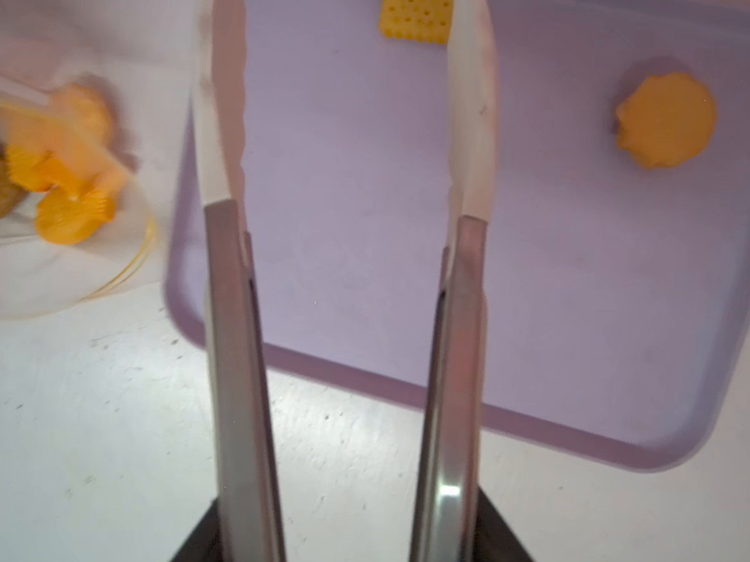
(1) Tell me the sideways offset of the lilac tray at (626, 255) relative to the end effector. Answer in cm.
Solution: right 14.6 cm
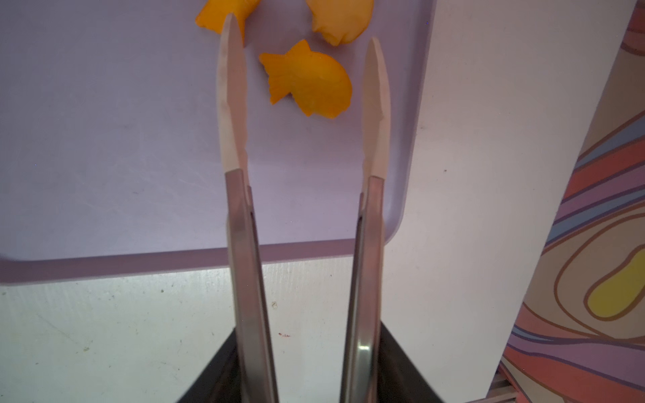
(2) Tell me the sideways offset of the lilac tray at (113, 197) relative to the end effector. Answer in cm.
Solution: left 13.8 cm
